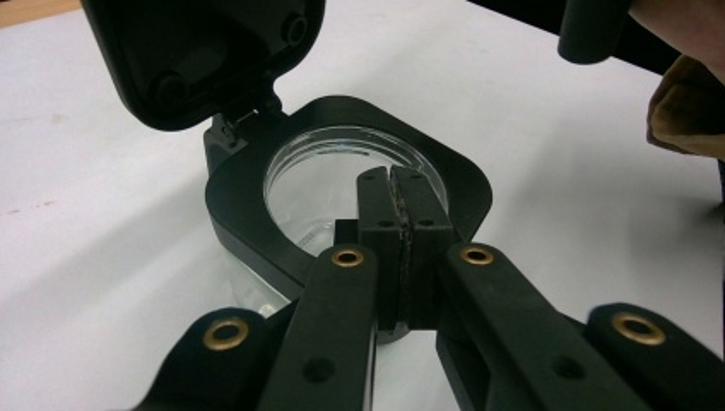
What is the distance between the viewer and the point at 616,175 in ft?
0.911

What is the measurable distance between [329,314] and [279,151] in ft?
0.220

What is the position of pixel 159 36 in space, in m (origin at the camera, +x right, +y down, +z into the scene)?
(-0.054, -0.045, 0.098)

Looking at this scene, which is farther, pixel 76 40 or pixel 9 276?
pixel 76 40

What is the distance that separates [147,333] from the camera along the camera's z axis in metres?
0.155

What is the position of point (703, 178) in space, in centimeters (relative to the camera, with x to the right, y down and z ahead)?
(26.8, -2.1, 29.0)

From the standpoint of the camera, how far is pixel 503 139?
0.286m

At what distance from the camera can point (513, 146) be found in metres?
0.282

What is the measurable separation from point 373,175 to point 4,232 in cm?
18.4

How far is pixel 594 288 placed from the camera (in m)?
0.206

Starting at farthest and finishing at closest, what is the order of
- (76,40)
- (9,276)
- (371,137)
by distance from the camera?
1. (76,40)
2. (9,276)
3. (371,137)

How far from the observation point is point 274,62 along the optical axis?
13.7cm

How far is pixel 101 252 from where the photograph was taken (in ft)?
0.574

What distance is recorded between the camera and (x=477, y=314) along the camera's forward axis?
0.205 ft

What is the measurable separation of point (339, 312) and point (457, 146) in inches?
9.06

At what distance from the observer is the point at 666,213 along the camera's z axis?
257mm

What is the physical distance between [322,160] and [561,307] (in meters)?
0.150

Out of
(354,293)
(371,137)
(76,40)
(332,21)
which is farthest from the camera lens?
(332,21)

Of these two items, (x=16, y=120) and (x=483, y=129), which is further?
(x=483, y=129)

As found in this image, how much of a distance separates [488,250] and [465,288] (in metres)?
0.015

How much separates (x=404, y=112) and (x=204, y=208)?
0.541ft

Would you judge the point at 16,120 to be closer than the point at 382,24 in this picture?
Yes

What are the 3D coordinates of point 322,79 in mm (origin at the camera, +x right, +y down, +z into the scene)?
(-33, -102, 301)
